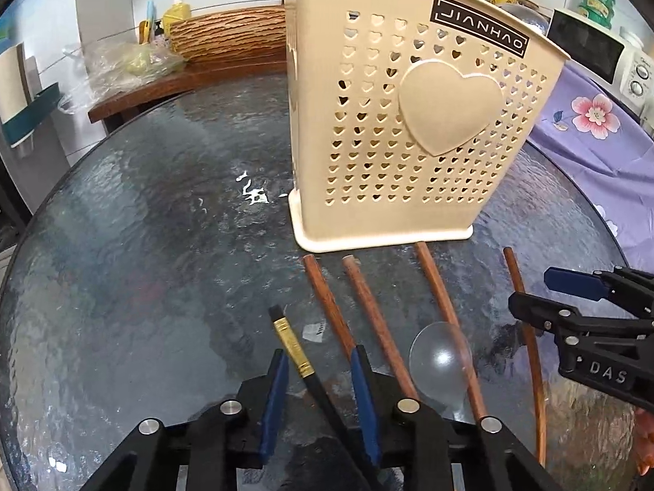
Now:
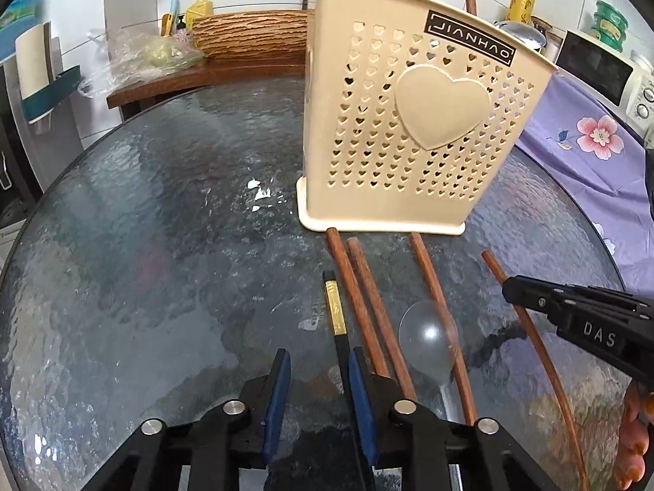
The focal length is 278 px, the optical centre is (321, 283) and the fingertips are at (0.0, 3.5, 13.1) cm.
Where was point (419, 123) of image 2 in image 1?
[426, 127]
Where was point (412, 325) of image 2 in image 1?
[423, 351]
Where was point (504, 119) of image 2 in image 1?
[516, 115]
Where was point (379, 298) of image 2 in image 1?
[385, 323]
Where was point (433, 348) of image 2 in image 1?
[446, 372]
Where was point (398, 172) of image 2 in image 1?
[403, 182]
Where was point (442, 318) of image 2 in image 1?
[455, 340]
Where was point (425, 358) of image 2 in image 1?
[437, 384]
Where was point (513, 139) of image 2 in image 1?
[524, 136]
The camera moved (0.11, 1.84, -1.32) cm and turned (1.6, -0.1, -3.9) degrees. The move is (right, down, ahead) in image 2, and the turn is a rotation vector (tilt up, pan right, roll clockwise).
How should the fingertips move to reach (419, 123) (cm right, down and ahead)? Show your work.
In image 1: (426, 127)
Lens distortion: too large to triangulate
Estimated depth ≈ 12.0 cm
Right of the camera ≈ 5.1 cm
Down from the camera ≈ -8.3 cm
From the fingertips = (right, down, depth) − fingertips = (5.1, -8.3, 12.0) − (0.0, 3.5, 13.1) = (5.1, -11.8, -1.1) cm
Would closing now pinch that exact spot? no
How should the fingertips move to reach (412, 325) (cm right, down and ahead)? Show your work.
In image 1: (423, 351)
Lens distortion: too large to triangulate
Estimated depth ≈ 14.0 cm
Right of the camera ≈ 4.8 cm
Down from the camera ≈ 2.2 cm
From the fingertips = (right, down, depth) − fingertips = (4.8, 2.2, 14.0) − (0.0, 3.5, 13.1) = (4.8, -1.3, 0.9) cm
Would closing now pinch that exact spot? maybe
